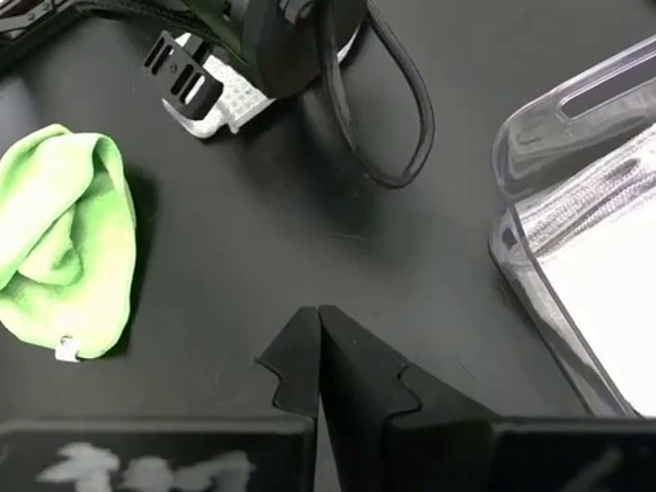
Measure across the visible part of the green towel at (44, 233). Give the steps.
Physical span ≈ 17.5 cm
Edges: (12, 331), (78, 134)
Apparent span = √((78 - 12)² + (331 - 134)²) = 208 px
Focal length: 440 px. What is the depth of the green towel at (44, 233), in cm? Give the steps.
Distance from the camera = focal length · physical span / apparent span = 440 · 17.5 / 208 = 37.0 cm
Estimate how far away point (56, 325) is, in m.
0.362
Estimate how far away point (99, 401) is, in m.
0.339
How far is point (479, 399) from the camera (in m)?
0.262
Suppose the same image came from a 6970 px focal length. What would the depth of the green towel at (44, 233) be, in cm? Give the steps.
Distance from the camera = focal length · physical span / apparent span = 6970 · 17.5 / 208 = 586.4 cm
